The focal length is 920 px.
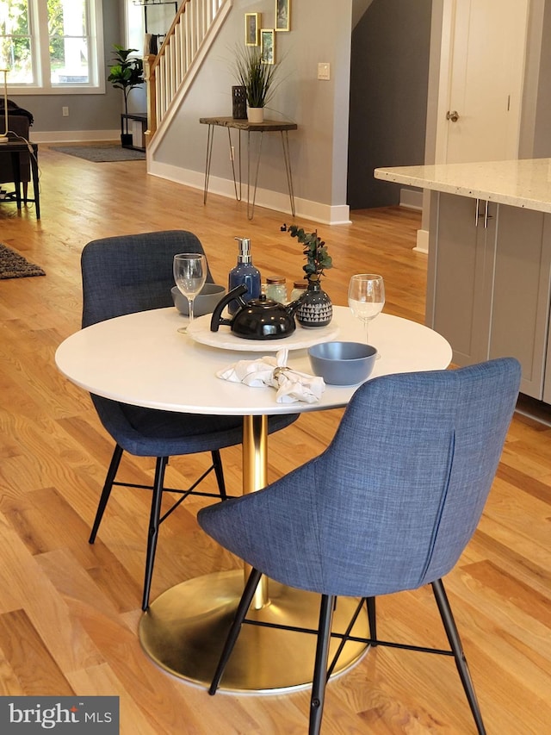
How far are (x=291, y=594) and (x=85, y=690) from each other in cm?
56

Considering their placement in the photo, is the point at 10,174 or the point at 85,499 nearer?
the point at 85,499

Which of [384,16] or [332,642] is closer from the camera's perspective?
[332,642]

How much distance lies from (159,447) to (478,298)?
1.96 m

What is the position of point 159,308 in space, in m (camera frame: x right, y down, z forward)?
(-0.31, -0.16, 2.48)

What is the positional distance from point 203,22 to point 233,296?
25.5ft

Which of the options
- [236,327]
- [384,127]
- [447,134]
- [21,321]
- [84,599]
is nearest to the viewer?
[236,327]

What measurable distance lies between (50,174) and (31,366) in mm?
6771

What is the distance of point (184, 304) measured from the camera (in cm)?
224

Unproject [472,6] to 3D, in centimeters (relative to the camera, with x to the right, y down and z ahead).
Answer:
(123, -226, 575)

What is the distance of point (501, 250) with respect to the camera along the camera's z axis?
3551mm

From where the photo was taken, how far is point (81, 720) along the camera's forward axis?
6.07 ft

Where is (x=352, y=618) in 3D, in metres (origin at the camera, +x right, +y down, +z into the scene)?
(0.17, 0.56, 2.04)

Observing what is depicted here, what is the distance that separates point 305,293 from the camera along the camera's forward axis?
2.05m

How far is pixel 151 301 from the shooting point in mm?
2615

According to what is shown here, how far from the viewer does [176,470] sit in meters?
3.11

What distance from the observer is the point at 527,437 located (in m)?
3.41

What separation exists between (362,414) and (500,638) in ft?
3.43

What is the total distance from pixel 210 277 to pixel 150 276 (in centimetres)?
17

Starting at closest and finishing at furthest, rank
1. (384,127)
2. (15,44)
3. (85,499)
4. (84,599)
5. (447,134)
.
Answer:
(84,599) → (85,499) → (447,134) → (384,127) → (15,44)

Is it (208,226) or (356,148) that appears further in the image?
(356,148)

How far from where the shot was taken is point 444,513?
1.53 m

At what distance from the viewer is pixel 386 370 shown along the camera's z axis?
1861 mm
